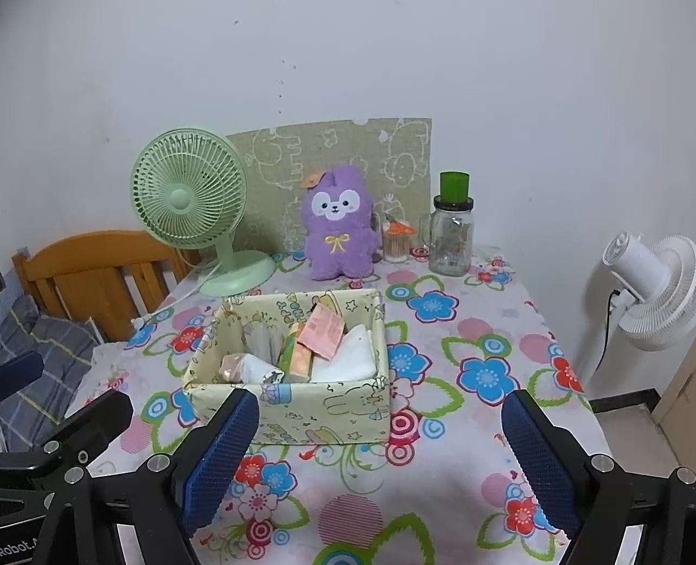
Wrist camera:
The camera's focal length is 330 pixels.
Tell me the distance between the camera and the spot at pixel 355,235.

The camera is separated from the spot at pixel 355,235 by 606 mm.

Tell me how far it is between the spot at pixel 478,494 and the spot at pixel 605,345.

Measured point to point, the spot at pixel 478,494 and the spot at pixel 605,345 are 617 mm apart.

Need the farther of the spot at pixel 605,345 and the spot at pixel 478,494 from the camera.

Comparing the spot at pixel 605,345 with the spot at pixel 478,494, the object at greater depth is the spot at pixel 605,345.

distance from camera to the spot at pixel 363,185?

From where the picture was taken, the spot at pixel 363,185 is about 634 mm away.

How far does the spot at pixel 626,495 lie from the point of view of this shot?

Measured from the camera, the spot at pixel 626,495 is 44 mm away.

Estimate depth: the spot at pixel 109,160.

The spot at pixel 109,160 has a depth from the camera of 675 mm.

